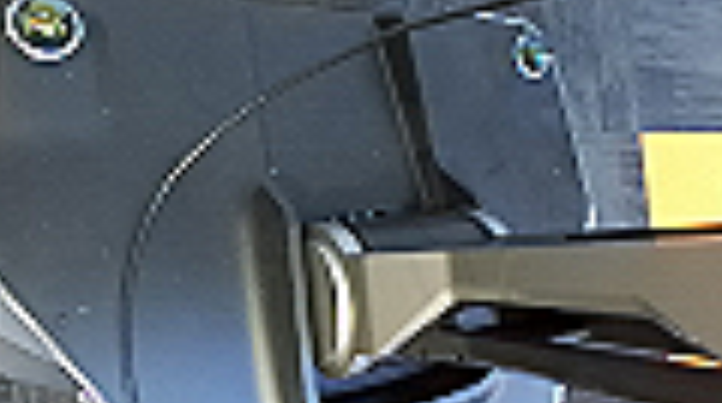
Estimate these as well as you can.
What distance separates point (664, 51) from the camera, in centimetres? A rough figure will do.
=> Point (664, 51) sits 133 cm from the camera.
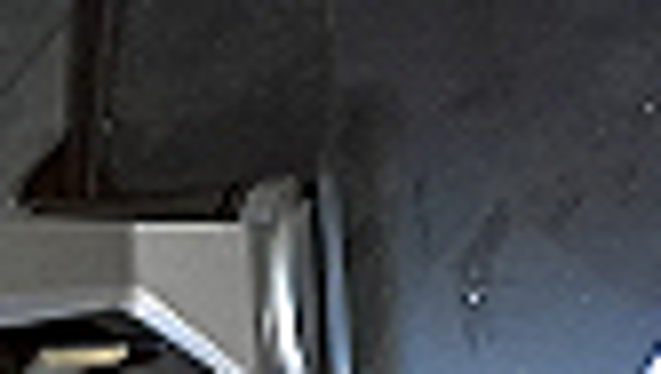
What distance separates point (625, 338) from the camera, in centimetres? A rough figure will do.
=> Point (625, 338) sits 36 cm from the camera.
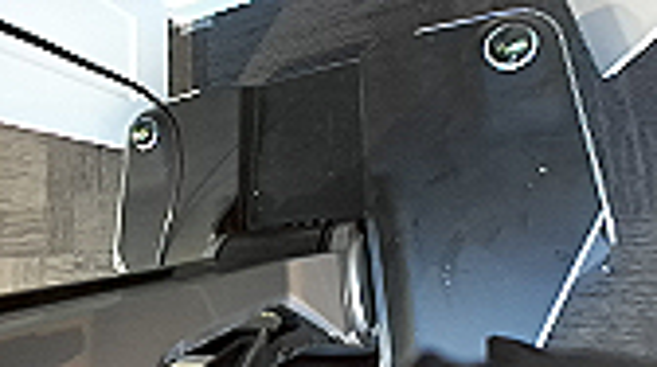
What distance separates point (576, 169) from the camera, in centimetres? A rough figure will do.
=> Point (576, 169) sits 35 cm from the camera.
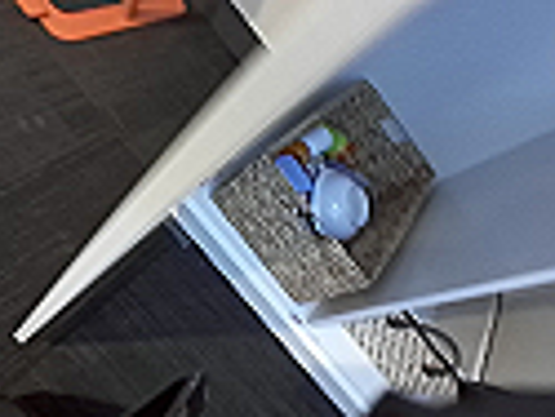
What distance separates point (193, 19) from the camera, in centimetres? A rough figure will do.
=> Point (193, 19) sits 108 cm from the camera.
